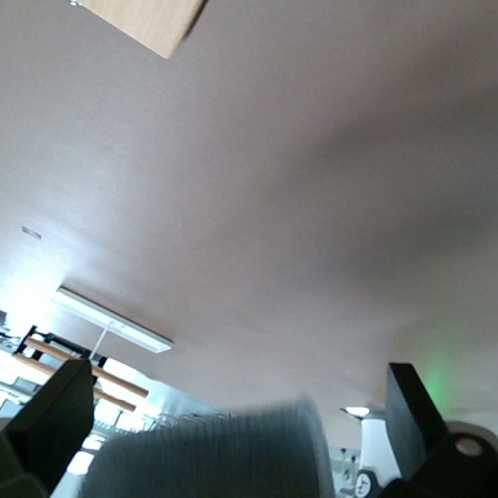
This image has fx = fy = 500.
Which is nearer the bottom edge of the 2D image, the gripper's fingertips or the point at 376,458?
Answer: the point at 376,458
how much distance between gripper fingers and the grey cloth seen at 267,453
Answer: 2.8 cm
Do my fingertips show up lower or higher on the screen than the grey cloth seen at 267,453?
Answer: higher
